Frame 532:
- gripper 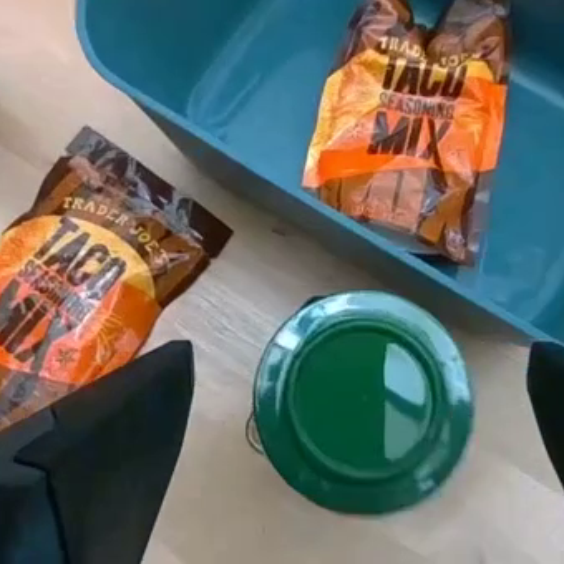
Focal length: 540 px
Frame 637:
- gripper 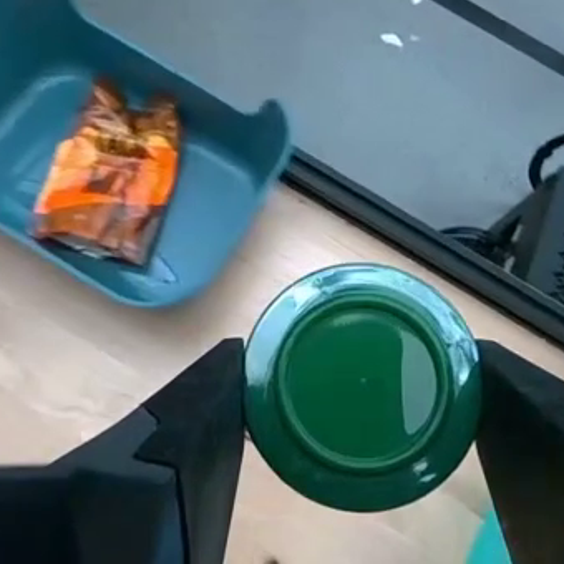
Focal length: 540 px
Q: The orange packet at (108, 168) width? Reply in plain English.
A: The physical width of the orange packet at (108, 168) comes out to 7.8 cm.
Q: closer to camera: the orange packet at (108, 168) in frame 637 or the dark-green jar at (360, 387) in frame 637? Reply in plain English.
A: Checking the orange packet at (108, 168) in frame 637 against the dark-green jar at (360, 387) in frame 637, the one with less depth is the dark-green jar.
